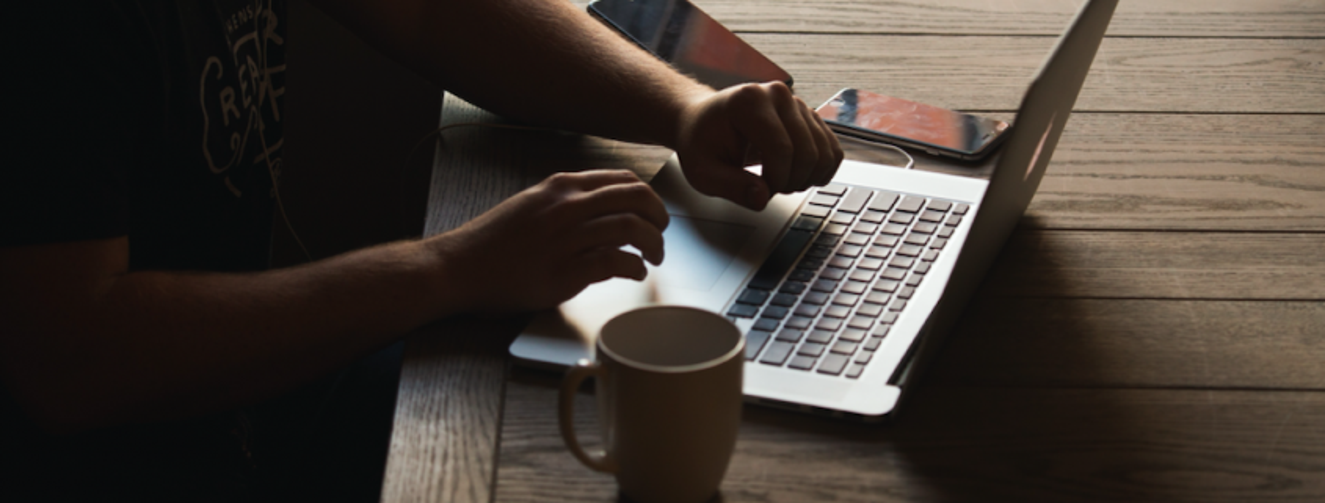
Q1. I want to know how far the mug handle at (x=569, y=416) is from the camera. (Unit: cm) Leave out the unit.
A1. 81.9

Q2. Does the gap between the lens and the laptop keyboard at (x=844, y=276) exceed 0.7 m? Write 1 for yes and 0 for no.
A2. 1

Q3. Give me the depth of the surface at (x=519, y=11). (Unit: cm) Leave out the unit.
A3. 129.3

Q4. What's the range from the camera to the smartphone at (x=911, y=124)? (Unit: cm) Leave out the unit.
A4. 128.4

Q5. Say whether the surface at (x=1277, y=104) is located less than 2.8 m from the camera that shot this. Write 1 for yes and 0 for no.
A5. 1

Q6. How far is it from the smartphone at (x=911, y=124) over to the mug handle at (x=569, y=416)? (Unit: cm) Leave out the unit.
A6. 57.0

